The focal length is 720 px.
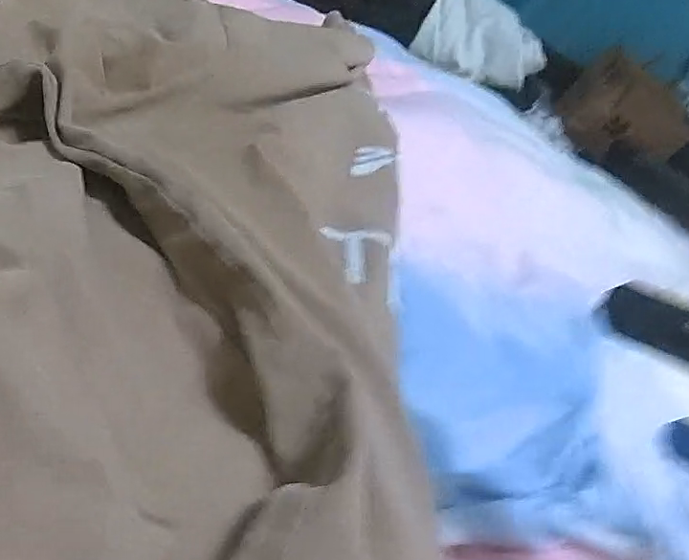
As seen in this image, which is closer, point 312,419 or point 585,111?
point 312,419

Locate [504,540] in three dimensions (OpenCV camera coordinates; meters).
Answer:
(0.062, 0.096, 0.253)

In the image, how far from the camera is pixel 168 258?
24.0 cm

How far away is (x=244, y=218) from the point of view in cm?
25.0

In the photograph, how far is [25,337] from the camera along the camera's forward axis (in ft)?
0.606

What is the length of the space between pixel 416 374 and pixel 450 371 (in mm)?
22

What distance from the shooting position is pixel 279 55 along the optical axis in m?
0.387

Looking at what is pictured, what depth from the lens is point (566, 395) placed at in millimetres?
354

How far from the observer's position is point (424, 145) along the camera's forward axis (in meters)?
0.468

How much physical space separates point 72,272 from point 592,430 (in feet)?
0.820

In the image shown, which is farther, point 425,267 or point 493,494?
point 425,267

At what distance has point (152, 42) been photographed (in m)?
0.337

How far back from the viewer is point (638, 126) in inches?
67.50

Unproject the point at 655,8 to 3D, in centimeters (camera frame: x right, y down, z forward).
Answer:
(86.3, -79.6, 177.0)

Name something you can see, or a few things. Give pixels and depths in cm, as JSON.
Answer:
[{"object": "pastel bedsheet", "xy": [474, 217], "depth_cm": 44.8}]

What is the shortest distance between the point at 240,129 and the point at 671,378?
0.350 meters

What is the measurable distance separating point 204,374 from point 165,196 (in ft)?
0.215

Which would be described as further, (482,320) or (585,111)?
(585,111)
